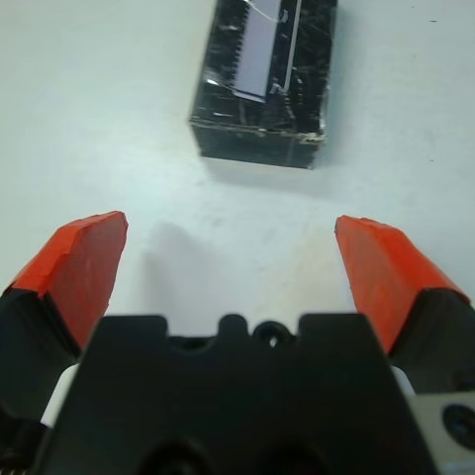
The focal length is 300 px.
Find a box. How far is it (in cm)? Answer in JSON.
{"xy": [258, 108], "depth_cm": 12.1}
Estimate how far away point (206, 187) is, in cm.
13.9
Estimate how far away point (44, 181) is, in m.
0.14
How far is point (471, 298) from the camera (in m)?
0.12
